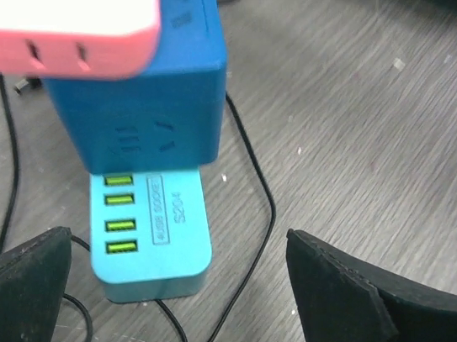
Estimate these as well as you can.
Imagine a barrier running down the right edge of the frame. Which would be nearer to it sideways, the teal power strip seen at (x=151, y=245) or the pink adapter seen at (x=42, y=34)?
the teal power strip
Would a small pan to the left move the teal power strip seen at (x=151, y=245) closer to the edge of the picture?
no
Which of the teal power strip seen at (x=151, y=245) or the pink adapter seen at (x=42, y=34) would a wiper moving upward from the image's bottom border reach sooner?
the teal power strip
